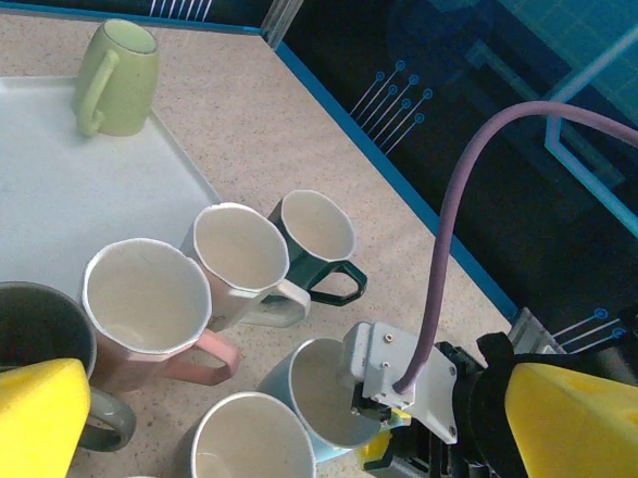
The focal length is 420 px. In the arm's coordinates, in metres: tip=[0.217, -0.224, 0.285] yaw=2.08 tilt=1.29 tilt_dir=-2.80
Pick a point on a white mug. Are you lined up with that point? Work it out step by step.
White mug: pixel (247, 449)
Where the gripper would land if lowered straight down: below the image
Gap right in the image ≈ 0.088 m
Gap up in the image ≈ 0.057 m
Image right, in the arm's axes = (cos(yaw), sin(yaw)) = (cos(2.08), sin(2.08)) = (-0.487, 0.873)
Image up, in the arm's axes = (-sin(yaw), cos(yaw)) = (-0.873, -0.487)
Move = gap right × image right + gap up × image up = 0.088 × (-0.487, 0.873) + 0.057 × (-0.873, -0.487) = (-0.093, 0.049) m
New position = tip + move = (0.217, -0.224) + (-0.093, 0.049) = (0.124, -0.175) m
Distance to move = √((-0.093)² + 0.049²) = 0.105 m
Lined up (within 0.02 m)? 0.105 ≥ 0.02, so no
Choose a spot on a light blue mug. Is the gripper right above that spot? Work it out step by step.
Light blue mug: pixel (308, 403)
Where the gripper would land if lowered straight down: below the image
Gap right in the image ≈ 0.135 m
Gap up in the image ≈ 0.096 m
Image right, in the arm's axes = (cos(yaw), sin(yaw)) = (cos(2.08), sin(2.08)) = (-0.487, 0.873)
Image up, in the arm's axes = (-sin(yaw), cos(yaw)) = (-0.873, -0.487)
Move = gap right × image right + gap up × image up = 0.135 × (-0.487, 0.873) + 0.096 × (-0.873, -0.487) = (-0.150, 0.071) m
New position = tip + move = (0.217, -0.224) + (-0.150, 0.071) = (0.067, -0.153) m
Distance to move = √((-0.150)² + 0.071²) = 0.166 m
Lined up (within 0.02 m)? 0.166 ≥ 0.02, so no
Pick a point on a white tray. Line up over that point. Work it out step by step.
White tray: pixel (30, 187)
Where the gripper would land if lowered straight down: below the image
Gap right in the image ≈ -0.135 m
Gap up in the image ≈ 0.257 m
Image right, in the arm's axes = (cos(yaw), sin(yaw)) = (cos(2.08), sin(2.08)) = (-0.487, 0.873)
Image up, in the arm's axes = (-sin(yaw), cos(yaw)) = (-0.873, -0.487)
Move = gap right × image right + gap up × image up = -0.135 × (-0.487, 0.873) + 0.257 × (-0.873, -0.487) = (-0.159, -0.243) m
New position = tip + move = (0.217, -0.224) + (-0.159, -0.243) = (0.058, -0.467) m
Distance to move = √((-0.159)² + (-0.243)²) = 0.290 m
Lined up before moving (within 0.02 m)? 0.290 ≥ 0.02, so no
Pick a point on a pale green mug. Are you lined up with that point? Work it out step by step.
Pale green mug: pixel (116, 66)
Where the gripper would land if lowered straight down: below the image
Gap right in the image ≈ -0.109 m
Gap up in the image ≈ 0.368 m
Image right, in the arm's axes = (cos(yaw), sin(yaw)) = (cos(2.08), sin(2.08)) = (-0.487, 0.873)
Image up, in the arm's axes = (-sin(yaw), cos(yaw)) = (-0.873, -0.487)
Move = gap right × image right + gap up × image up = -0.109 × (-0.487, 0.873) + 0.368 × (-0.873, -0.487) = (-0.268, -0.274) m
New position = tip + move = (0.217, -0.224) + (-0.268, -0.274) = (-0.051, -0.498) m
Distance to move = √((-0.268)² + (-0.274)²) = 0.383 m
Lined up (within 0.02 m)? 0.383 ≥ 0.02, so no
